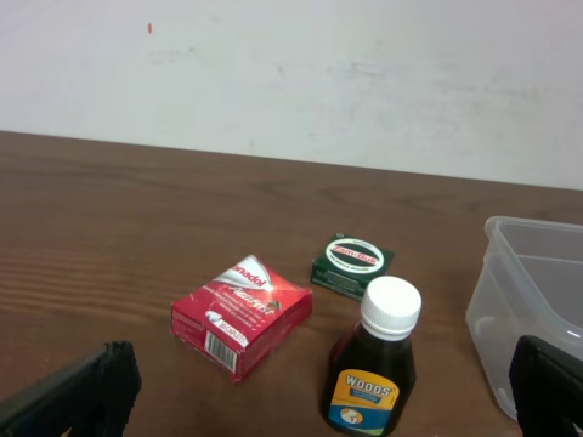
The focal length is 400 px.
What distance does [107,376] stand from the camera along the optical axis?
8.5 cm

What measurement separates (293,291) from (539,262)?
0.681ft

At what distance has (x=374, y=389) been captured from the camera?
222 mm

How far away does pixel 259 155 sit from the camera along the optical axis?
62.3cm

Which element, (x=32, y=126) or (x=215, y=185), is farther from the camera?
(x=32, y=126)

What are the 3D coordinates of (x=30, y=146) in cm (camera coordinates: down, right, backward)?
(-10.4, -37.4, -58.8)

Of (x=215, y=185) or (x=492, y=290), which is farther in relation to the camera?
(x=215, y=185)

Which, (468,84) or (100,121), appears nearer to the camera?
(468,84)

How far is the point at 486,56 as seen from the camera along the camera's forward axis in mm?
522

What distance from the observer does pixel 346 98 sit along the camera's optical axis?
56.4 cm

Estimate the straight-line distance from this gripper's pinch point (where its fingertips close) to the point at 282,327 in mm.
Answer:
214

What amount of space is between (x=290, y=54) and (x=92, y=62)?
27.6 cm

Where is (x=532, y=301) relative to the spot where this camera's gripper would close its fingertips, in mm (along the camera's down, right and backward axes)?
(17, 143, -137)

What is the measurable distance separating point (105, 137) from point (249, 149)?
222 mm

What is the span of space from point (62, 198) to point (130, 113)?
7.25 inches

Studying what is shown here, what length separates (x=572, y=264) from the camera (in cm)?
31.8

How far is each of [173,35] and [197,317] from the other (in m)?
0.414

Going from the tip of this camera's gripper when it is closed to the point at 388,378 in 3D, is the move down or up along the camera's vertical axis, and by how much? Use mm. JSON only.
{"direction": "down", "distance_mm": 55}

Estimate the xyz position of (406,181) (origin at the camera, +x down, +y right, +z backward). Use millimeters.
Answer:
(-57, 177, -596)

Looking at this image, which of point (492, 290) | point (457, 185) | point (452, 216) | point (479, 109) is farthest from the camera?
point (457, 185)

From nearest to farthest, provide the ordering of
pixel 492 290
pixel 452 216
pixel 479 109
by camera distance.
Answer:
1. pixel 492 290
2. pixel 452 216
3. pixel 479 109

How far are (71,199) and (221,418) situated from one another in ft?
1.100

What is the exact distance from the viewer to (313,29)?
0.520 meters

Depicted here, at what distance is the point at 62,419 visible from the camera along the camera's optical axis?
0.236 ft

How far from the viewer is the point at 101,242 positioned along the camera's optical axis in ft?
1.337

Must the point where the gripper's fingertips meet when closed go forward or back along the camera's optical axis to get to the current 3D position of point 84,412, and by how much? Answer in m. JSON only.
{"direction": "back", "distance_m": 0.017}

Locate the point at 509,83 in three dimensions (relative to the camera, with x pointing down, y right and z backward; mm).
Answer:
(-192, 309, -538)
